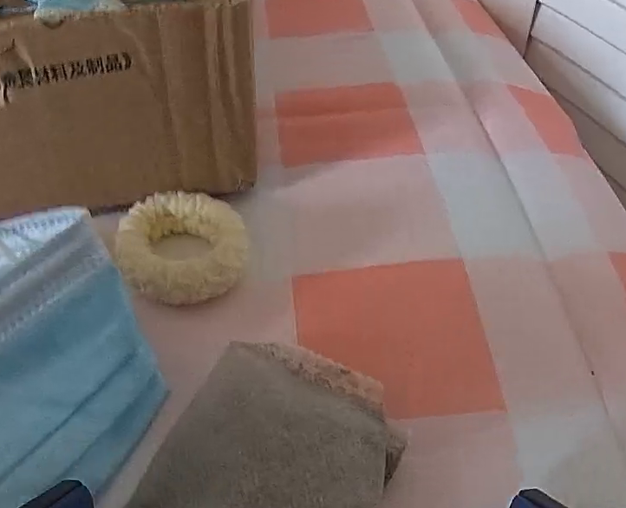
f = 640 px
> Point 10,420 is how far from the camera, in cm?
14.2 centimeters
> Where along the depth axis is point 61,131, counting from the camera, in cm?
19.6 centimeters
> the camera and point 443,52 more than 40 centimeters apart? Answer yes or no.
No
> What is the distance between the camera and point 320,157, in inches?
9.7 inches
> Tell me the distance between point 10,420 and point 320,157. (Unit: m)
0.151 meters
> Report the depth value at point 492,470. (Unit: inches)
6.1 inches
